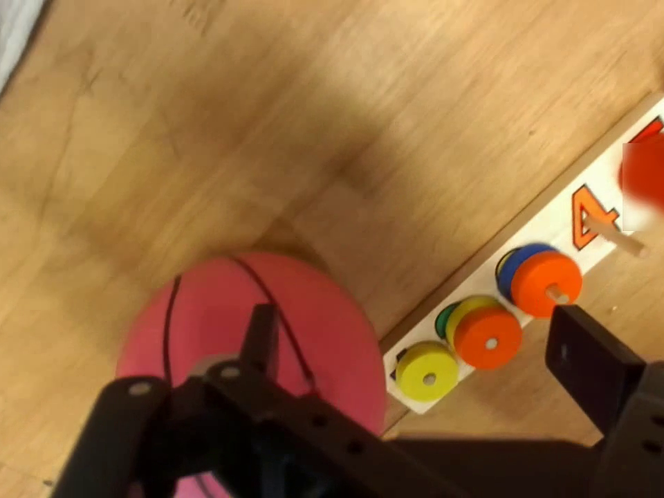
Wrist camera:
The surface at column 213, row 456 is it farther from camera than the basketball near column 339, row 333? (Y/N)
N
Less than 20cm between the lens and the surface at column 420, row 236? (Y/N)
N
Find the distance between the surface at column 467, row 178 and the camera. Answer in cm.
About 27.1cm
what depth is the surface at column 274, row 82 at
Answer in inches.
About 9.2in
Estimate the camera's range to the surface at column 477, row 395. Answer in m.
About 0.336m
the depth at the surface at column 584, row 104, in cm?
About 26.7cm
